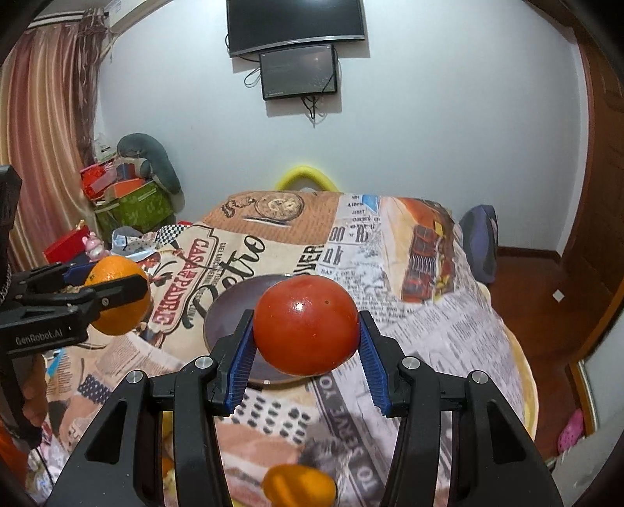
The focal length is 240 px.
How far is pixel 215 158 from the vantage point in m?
1.342

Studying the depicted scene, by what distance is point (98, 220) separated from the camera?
1.192 m

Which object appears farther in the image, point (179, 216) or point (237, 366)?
point (179, 216)

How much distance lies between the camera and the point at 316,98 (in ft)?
3.501

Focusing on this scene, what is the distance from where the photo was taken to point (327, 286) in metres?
0.104

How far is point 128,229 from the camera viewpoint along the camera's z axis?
66.6 centimetres

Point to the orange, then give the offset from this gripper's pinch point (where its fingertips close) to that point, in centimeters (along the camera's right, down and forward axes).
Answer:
[122,318], offset (-13.3, 0.7, 0.4)

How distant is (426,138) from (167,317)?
135.8 centimetres

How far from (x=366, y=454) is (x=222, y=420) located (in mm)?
158

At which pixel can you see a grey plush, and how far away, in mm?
(156, 154), 1235 mm

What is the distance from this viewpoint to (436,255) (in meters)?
0.433

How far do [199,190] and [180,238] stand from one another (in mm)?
1153

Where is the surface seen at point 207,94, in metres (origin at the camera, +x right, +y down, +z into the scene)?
(-0.584, -0.980, 1.111)

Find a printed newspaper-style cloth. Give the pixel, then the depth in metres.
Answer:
[410, 296], 0.347 metres

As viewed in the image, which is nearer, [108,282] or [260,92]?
[108,282]

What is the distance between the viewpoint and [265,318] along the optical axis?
0.097m

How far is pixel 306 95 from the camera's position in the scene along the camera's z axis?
1025mm

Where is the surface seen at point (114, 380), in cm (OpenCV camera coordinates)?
(-26.3, 16.9, 22.1)

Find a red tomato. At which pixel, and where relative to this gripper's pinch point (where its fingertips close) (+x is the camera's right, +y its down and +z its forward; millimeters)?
(306, 324), offset (0, -11, -39)

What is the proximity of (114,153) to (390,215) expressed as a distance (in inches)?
78.89

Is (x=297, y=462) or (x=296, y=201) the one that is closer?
(x=297, y=462)
